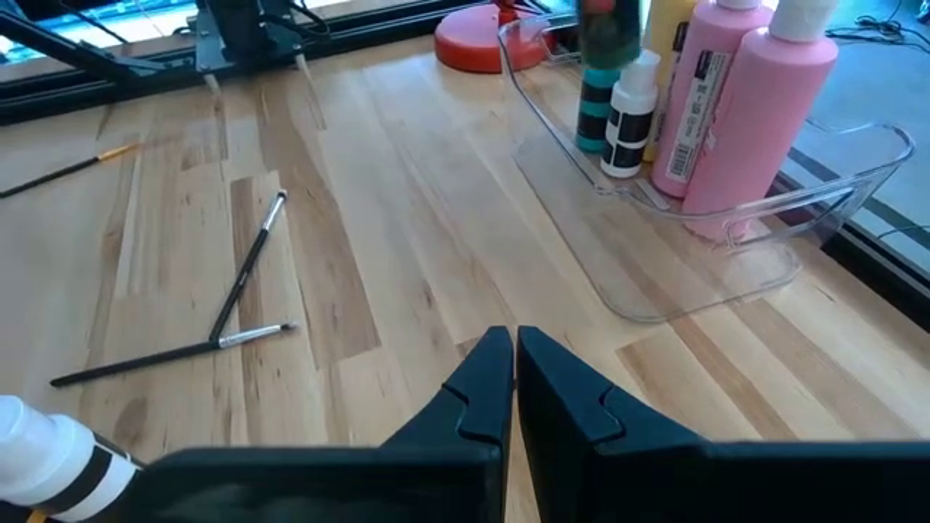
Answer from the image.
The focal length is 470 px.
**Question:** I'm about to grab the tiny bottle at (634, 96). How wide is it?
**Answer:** 1.3 inches.

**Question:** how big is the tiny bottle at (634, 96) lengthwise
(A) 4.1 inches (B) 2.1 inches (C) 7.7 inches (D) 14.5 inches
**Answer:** A

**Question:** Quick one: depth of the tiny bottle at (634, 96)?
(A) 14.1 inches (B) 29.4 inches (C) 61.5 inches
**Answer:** A

